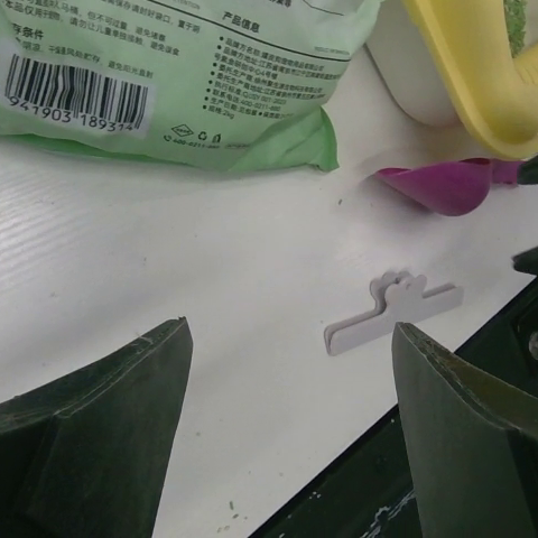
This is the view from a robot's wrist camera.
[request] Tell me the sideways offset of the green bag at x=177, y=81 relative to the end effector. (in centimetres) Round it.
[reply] left 6
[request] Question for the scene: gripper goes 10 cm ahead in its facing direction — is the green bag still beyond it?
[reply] Yes
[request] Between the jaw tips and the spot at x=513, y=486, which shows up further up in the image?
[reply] The jaw tips
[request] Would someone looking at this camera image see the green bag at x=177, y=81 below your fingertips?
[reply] No
